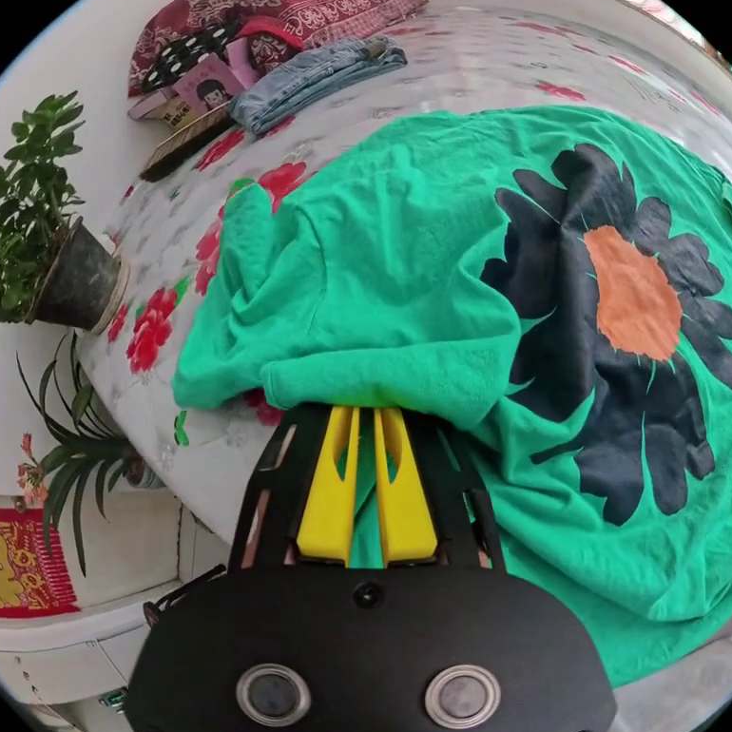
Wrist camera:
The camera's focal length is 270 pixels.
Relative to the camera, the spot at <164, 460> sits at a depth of 261 mm.
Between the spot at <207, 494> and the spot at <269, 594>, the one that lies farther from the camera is the spot at <207, 494>.
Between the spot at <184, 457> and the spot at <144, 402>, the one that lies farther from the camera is the spot at <144, 402>.
